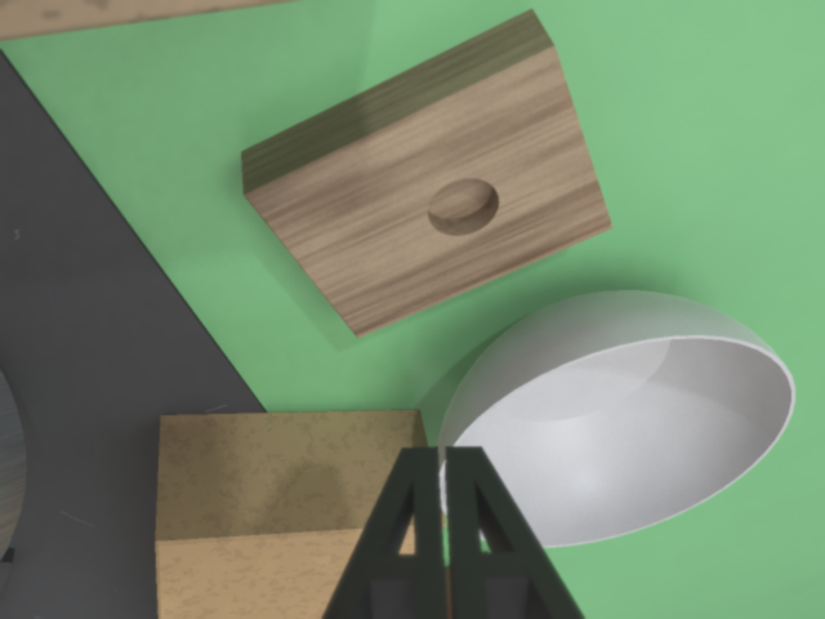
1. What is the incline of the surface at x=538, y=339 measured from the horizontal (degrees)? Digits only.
70
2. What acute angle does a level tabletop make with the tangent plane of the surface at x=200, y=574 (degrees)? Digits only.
0
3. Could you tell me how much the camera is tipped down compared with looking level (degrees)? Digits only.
42
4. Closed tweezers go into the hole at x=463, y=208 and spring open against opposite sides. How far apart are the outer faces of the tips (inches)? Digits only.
0.6
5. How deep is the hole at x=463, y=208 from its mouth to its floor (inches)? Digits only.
0.2
